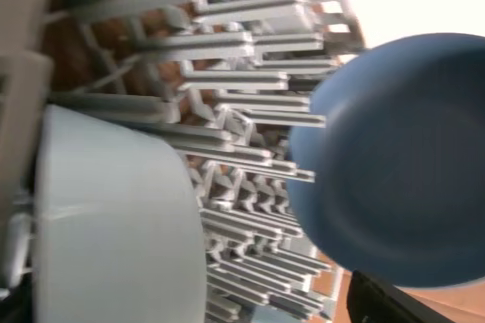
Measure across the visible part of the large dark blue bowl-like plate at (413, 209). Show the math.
True size ≈ 19.8 cm
Opposite edges: (409, 38), (409, 286)
Size in the image = 286 - 38 = 248 px
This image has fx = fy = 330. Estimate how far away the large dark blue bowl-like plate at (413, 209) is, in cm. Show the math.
Depth = focal length * true size / size in the image = 330 * 19.8 / 248 = 26.3 cm
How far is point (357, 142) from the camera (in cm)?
31.7
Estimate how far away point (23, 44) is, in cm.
7.9
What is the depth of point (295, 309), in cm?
41.0
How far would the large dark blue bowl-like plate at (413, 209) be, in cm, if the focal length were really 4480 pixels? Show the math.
Depth = focal length * true size / size in the image = 4480 * 19.8 / 248 = 357.7 cm
